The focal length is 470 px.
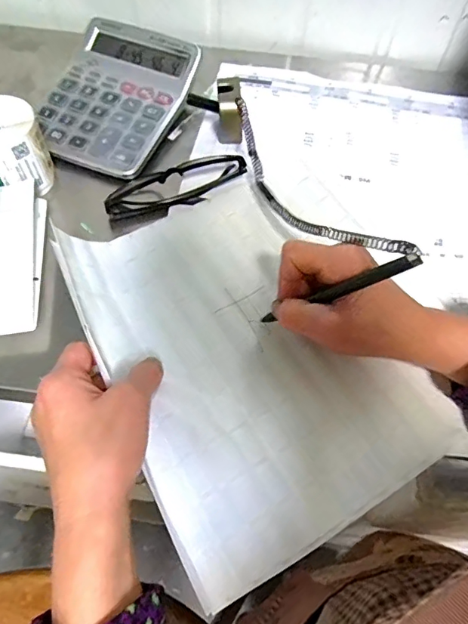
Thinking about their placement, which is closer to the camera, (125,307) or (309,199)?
(125,307)

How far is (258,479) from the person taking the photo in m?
0.303

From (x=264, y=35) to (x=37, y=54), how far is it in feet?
0.857

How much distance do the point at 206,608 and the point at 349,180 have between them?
371 millimetres

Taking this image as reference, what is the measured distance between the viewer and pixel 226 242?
409mm

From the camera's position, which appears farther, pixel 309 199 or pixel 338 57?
pixel 338 57

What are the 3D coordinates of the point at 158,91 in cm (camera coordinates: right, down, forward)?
(-7.7, -22.3, 47.0)

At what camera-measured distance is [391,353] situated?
31.9 centimetres

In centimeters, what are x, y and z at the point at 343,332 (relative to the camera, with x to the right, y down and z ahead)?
(7.3, 1.3, 30.9)

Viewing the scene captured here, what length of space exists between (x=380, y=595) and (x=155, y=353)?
10.12 inches

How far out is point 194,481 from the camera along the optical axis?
30.2cm

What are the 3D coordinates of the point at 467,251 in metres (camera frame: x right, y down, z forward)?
(0.205, -0.053, 0.408)

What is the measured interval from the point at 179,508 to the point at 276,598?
35.7 cm

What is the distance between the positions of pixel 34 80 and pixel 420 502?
63.3cm

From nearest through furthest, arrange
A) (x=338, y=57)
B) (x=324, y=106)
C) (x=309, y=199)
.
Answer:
(x=309, y=199) → (x=324, y=106) → (x=338, y=57)

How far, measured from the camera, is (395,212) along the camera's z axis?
1.413 feet

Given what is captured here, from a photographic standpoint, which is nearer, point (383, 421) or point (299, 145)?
point (383, 421)

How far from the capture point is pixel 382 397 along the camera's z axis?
1.113ft

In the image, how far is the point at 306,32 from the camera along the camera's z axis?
53.7 cm

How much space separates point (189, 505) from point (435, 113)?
1.536 feet

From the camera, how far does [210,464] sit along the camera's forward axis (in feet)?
0.996

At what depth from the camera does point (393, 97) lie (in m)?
0.513

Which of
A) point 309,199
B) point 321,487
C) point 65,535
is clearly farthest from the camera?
point 309,199
